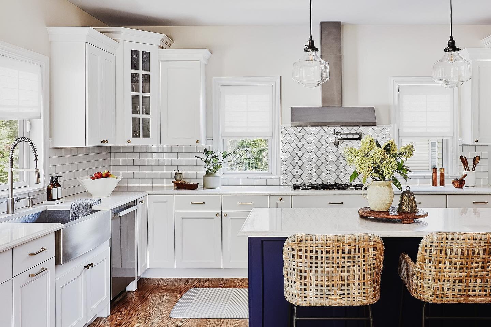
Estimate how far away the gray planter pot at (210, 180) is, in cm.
446.1
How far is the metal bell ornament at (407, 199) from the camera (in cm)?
258.8
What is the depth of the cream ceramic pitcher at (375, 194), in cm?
262.3
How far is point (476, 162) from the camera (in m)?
4.539
